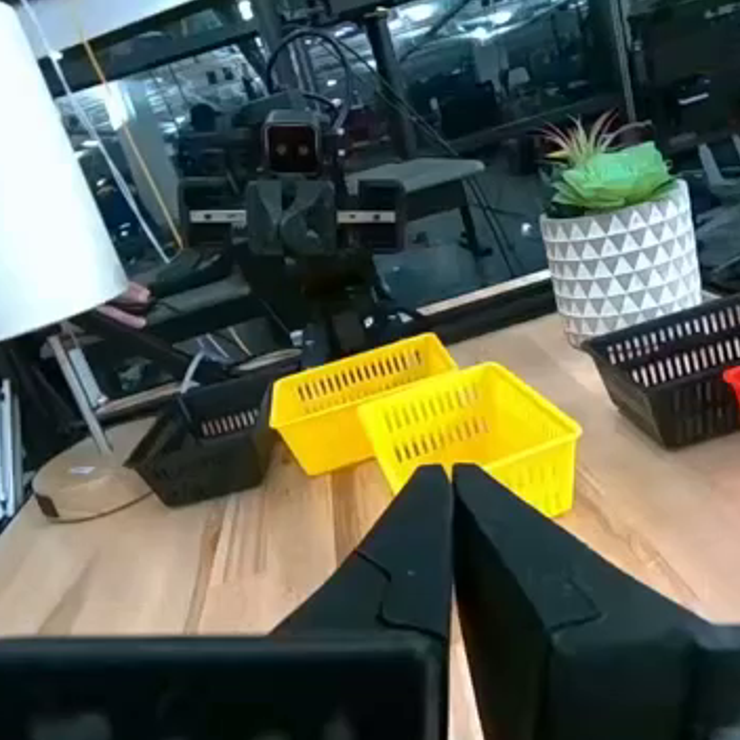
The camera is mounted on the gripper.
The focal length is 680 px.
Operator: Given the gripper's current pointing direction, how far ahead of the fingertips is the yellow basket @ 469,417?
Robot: 15.1 inches
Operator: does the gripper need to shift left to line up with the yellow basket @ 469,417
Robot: No
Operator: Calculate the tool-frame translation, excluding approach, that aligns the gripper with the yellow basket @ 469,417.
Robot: Right 2.1 inches and down 6.2 inches
